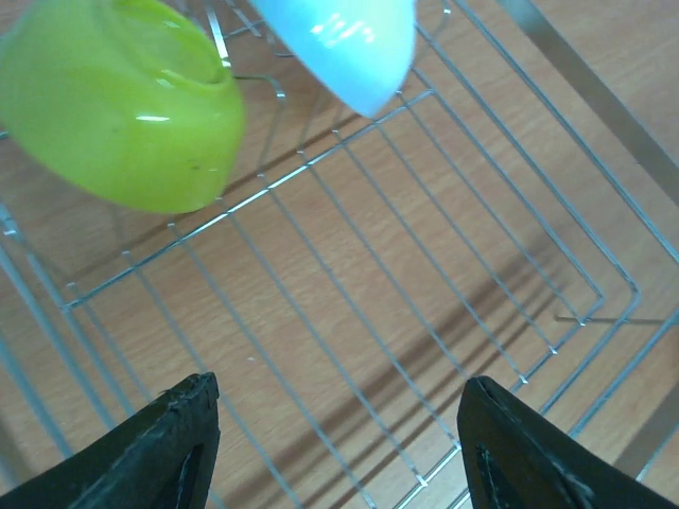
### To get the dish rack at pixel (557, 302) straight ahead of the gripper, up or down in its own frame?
down

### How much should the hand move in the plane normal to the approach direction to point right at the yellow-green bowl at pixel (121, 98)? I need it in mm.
85 left, then 56 up

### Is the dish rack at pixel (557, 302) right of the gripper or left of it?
right

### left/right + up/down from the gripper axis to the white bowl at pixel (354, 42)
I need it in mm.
6 right, then 76 up

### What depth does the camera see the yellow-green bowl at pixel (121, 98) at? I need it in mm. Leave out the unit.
159

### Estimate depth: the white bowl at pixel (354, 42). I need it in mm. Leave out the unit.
204

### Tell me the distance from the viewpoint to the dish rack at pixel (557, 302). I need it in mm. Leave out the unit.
309

